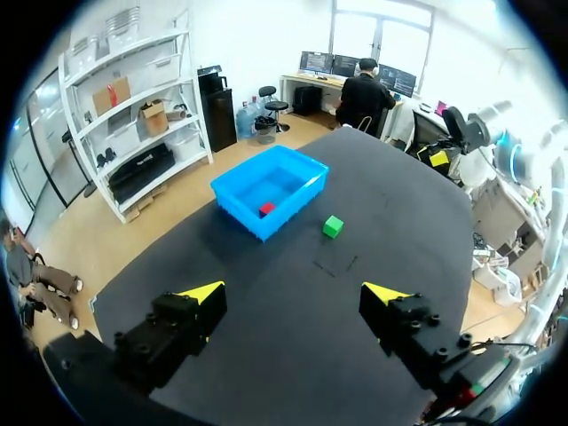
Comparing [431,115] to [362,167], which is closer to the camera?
[362,167]

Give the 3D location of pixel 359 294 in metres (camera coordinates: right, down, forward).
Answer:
(0.123, 0.141, 0.305)

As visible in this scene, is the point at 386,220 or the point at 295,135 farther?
the point at 295,135

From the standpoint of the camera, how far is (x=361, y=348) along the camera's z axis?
23.8cm

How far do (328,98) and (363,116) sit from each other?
1278mm

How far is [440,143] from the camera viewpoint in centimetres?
34.0

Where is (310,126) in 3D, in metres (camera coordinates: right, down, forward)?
(0.250, -1.289, 2.431)

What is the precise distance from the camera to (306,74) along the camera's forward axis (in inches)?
88.29

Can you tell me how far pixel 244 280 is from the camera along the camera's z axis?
314 mm

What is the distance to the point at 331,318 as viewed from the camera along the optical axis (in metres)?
0.276

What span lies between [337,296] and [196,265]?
10.71 inches

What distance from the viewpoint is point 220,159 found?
5.993 feet

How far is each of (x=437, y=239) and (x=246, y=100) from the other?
241.5cm

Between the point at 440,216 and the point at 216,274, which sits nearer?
the point at 216,274

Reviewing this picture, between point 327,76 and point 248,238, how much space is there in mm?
2977

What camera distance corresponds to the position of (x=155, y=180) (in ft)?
4.507

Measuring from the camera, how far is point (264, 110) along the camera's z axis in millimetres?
2082

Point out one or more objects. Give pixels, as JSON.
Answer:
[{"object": "small red cube", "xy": [266, 208]}]
